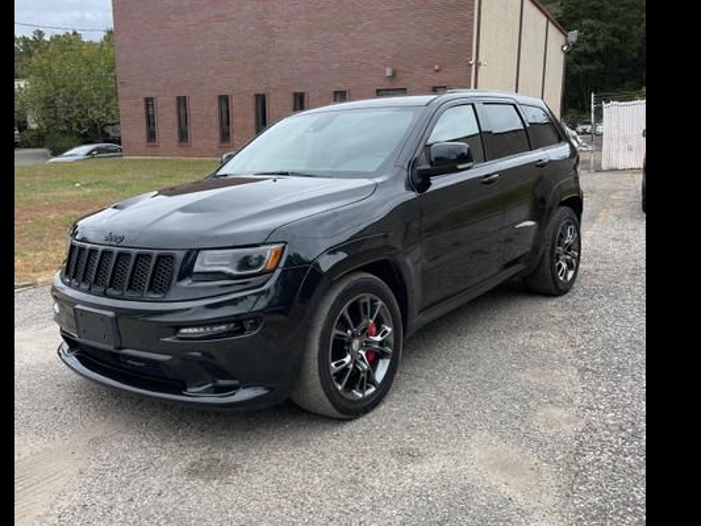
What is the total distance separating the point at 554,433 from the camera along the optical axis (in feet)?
10.9

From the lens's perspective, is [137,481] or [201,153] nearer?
[137,481]

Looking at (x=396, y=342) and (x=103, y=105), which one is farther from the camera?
(x=103, y=105)

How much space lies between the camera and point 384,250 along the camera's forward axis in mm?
3522

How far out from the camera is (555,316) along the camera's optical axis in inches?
208

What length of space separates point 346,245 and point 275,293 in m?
0.51

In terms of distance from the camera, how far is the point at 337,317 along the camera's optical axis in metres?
3.24

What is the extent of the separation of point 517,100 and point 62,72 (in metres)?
41.5

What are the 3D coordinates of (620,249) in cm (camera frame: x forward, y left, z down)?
(814, -337, -17)

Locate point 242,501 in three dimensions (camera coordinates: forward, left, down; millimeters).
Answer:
(2736, 463, 1025)

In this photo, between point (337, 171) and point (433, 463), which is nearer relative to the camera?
point (433, 463)

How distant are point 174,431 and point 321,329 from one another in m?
0.98

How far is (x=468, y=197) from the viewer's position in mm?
4282

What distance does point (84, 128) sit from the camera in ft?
138

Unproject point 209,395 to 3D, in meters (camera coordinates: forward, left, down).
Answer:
(2.98, 0.66, 0.62)

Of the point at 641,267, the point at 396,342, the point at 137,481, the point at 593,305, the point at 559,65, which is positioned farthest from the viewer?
the point at 559,65

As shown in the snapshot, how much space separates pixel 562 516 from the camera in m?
2.62

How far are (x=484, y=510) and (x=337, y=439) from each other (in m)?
0.86

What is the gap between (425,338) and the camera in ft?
15.6

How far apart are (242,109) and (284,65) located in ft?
9.17

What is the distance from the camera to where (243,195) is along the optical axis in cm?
350

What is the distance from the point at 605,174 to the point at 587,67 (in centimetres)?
4768

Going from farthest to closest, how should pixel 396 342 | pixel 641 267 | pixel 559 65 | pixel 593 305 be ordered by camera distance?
pixel 559 65 > pixel 641 267 > pixel 593 305 > pixel 396 342
